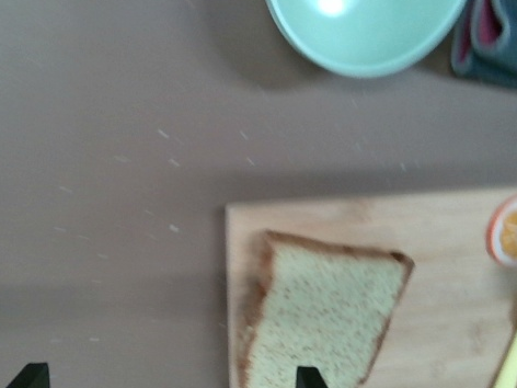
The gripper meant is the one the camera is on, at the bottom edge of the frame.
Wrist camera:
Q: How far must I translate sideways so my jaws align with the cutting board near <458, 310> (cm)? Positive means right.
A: +22.4
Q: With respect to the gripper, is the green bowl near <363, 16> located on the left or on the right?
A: right
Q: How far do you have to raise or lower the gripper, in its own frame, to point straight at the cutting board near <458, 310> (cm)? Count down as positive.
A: +3.5
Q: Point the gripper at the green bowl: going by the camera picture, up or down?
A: up
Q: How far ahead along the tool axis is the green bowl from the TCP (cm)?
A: 12.6
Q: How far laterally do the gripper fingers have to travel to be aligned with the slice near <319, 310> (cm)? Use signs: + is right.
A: +9.8
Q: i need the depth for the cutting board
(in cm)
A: 34.9
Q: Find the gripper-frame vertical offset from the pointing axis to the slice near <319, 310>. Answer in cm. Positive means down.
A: +2.4
